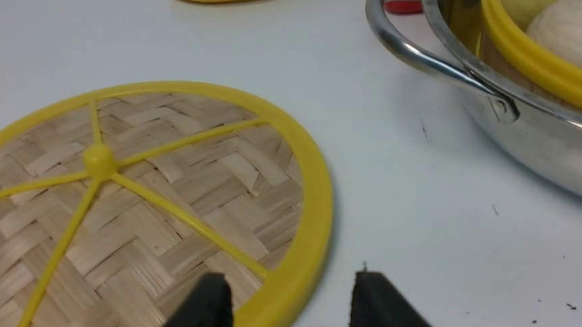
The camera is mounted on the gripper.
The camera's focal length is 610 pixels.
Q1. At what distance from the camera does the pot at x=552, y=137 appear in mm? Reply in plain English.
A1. From where the picture was taken, the pot at x=552, y=137 is about 260 millimeters away.

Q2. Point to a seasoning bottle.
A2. There isn't a seasoning bottle in this view.

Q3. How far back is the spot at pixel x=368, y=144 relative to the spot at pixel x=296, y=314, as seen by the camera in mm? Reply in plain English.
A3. Taking the spot at pixel x=296, y=314 as the reference, the spot at pixel x=368, y=144 is farther away by 83 millimeters.

